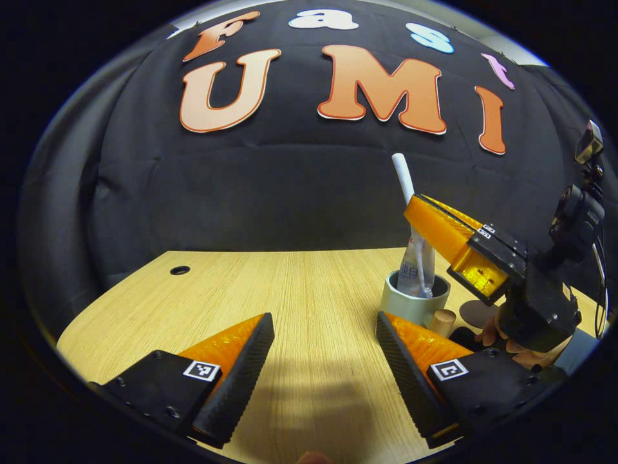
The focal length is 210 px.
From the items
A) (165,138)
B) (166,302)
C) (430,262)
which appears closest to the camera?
(430,262)

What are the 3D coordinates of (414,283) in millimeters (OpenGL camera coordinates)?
(134, -74, -231)

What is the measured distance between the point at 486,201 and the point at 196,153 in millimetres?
1008

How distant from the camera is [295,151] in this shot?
518 mm

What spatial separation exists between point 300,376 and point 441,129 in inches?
30.09

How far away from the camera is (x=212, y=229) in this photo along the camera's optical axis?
608mm

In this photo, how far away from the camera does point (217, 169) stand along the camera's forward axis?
21.08 inches

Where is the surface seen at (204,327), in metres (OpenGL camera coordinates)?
(-0.192, -0.191, -0.300)

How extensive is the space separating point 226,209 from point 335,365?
0.536 meters

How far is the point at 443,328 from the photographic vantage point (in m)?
0.170

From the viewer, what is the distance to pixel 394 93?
0.433 m

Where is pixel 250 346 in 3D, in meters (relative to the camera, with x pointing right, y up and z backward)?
(-0.035, -0.075, -0.100)

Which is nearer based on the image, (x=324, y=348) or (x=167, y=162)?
(x=324, y=348)

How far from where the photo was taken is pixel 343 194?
22.13 inches

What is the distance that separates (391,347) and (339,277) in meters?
0.387

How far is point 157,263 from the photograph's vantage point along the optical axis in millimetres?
549

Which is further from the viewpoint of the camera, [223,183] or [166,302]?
[223,183]

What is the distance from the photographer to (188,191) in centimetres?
55.8

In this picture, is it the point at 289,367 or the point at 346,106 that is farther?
the point at 346,106

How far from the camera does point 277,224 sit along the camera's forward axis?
1.968 feet

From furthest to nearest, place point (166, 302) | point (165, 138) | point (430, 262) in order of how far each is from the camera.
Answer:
point (165, 138) > point (166, 302) > point (430, 262)

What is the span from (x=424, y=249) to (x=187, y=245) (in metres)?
0.695

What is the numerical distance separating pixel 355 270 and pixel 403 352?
0.444m
